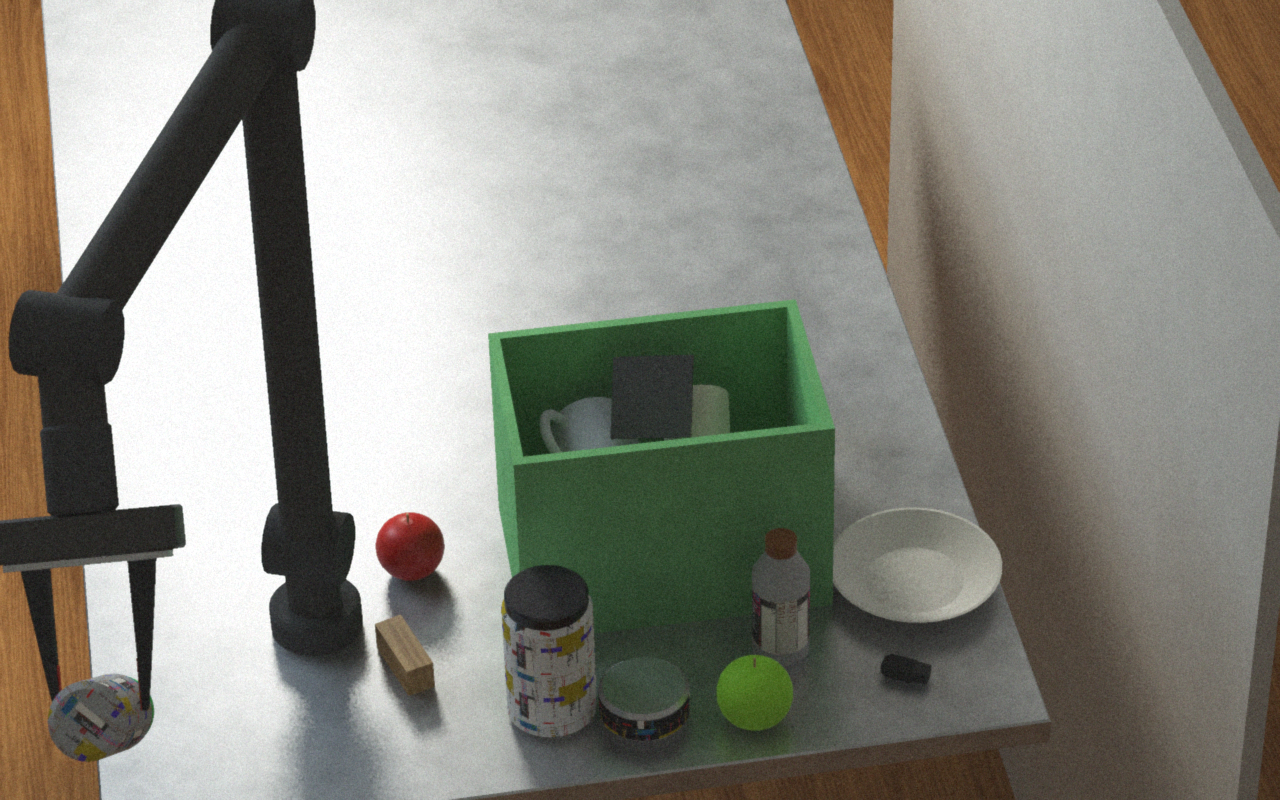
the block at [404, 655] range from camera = 3.44 metres
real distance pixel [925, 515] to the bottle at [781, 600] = 0.25 metres
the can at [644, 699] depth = 3.38 metres
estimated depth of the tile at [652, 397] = 3.49 metres
